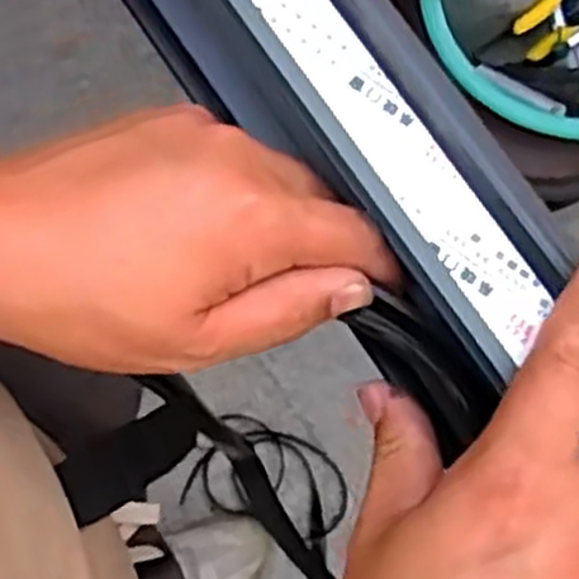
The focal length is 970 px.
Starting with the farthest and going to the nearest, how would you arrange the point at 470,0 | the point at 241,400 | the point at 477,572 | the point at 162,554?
the point at 241,400 → the point at 470,0 → the point at 162,554 → the point at 477,572

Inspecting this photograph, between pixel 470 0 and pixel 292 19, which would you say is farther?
pixel 470 0

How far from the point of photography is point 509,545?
279mm

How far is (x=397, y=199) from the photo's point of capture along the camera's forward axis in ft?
1.078

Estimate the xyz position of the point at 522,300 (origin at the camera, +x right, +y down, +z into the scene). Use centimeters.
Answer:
(7.6, 0.4, 32.1)

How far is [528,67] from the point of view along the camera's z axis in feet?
3.303

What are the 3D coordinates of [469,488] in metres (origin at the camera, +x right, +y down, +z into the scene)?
(0.053, 0.059, 0.291)

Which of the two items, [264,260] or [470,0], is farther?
[470,0]

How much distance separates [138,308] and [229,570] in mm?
1099

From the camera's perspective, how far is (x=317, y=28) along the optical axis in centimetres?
33.8

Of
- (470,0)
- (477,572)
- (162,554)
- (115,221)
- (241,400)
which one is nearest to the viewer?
(477,572)

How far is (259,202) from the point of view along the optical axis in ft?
1.026

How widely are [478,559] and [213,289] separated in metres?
0.115

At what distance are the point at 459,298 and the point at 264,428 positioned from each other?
1.124m

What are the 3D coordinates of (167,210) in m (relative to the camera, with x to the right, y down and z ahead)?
(-0.039, -0.025, 0.308)

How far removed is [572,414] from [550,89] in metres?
0.739

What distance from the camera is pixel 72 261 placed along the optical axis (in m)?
0.309

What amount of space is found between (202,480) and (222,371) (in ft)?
0.551

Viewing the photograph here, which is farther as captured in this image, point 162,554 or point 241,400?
point 241,400

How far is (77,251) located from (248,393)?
1.116 metres

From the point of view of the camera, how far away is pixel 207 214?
1.010ft

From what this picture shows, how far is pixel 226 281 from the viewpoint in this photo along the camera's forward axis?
1.038 ft

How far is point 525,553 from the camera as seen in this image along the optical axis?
0.278 metres
